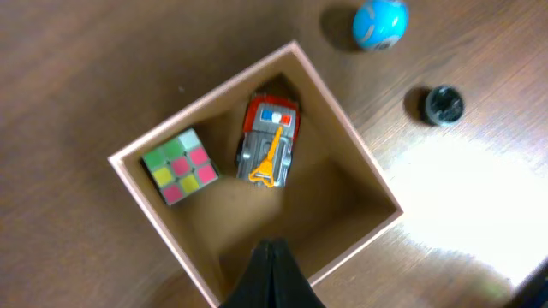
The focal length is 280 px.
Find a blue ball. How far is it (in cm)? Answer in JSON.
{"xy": [381, 17], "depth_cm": 30.7}
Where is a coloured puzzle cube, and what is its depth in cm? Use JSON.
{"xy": [177, 162], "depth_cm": 26.9}
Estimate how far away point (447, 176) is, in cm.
36.9
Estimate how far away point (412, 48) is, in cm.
36.9
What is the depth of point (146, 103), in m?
0.327
